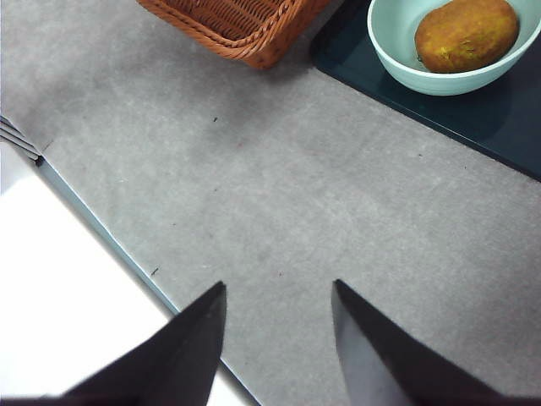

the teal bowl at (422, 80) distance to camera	27.5cm
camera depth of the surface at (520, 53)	25.4cm
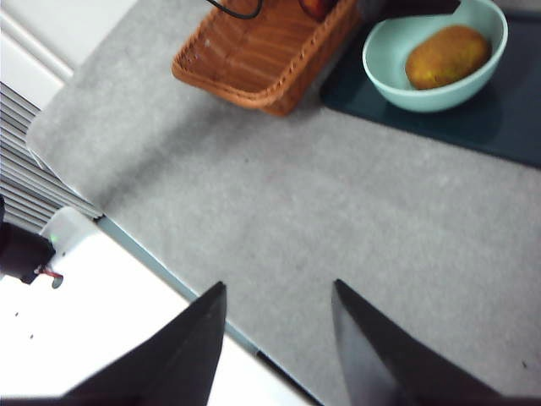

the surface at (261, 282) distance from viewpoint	36.8cm
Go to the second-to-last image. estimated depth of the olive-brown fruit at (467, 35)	27.9cm
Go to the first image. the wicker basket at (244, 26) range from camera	40.5cm
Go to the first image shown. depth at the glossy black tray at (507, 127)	29.1cm
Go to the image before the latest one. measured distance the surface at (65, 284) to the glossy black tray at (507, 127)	40.5cm
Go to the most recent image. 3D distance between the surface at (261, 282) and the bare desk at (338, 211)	10.1cm
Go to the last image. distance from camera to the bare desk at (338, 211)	36.7cm
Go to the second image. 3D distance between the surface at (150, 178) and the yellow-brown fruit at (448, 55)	37.1cm
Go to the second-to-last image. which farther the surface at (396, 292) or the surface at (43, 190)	the surface at (43, 190)
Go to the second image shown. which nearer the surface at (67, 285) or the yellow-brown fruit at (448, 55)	the yellow-brown fruit at (448, 55)
